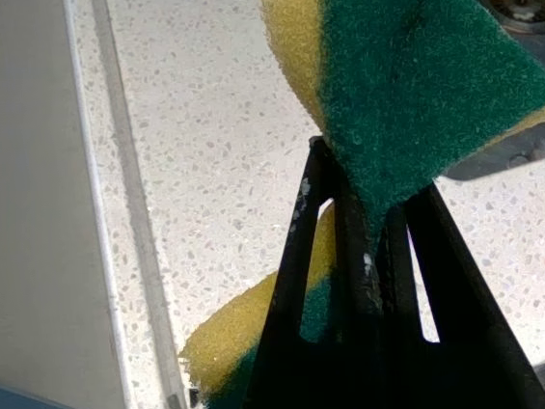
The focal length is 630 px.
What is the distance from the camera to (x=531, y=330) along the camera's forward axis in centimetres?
28.4

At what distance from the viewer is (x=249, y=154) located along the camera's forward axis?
32.1 centimetres

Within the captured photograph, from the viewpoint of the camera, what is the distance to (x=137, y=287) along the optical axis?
11.56 inches

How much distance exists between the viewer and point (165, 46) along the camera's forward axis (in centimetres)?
34.7

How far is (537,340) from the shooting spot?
28.2 centimetres

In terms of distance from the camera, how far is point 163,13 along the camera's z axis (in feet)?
1.162

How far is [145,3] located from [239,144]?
10.5cm

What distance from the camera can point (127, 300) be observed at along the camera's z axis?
291 millimetres

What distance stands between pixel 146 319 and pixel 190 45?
150 mm

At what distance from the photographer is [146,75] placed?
1.120 ft

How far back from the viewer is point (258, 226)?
0.308 meters

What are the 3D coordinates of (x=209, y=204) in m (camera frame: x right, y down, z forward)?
(-0.031, 0.000, 0.314)

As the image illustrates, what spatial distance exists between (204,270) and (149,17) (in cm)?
14.9

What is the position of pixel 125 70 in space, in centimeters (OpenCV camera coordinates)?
(-7.9, -7.2, 34.3)

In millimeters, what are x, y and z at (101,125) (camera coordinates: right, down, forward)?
(-84, -39, 313)
